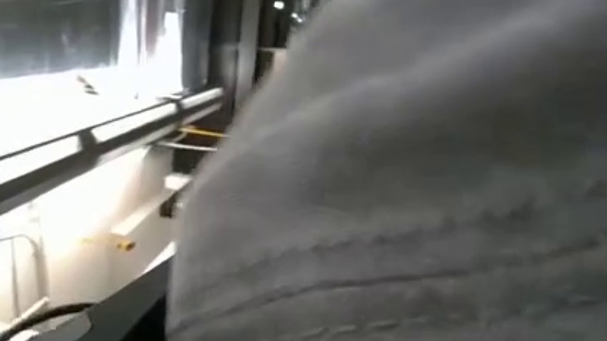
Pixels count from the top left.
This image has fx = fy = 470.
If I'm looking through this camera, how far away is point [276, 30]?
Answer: Point [276, 30] lies at roughly 4627 mm from the camera.
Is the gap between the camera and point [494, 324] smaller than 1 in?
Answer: No.
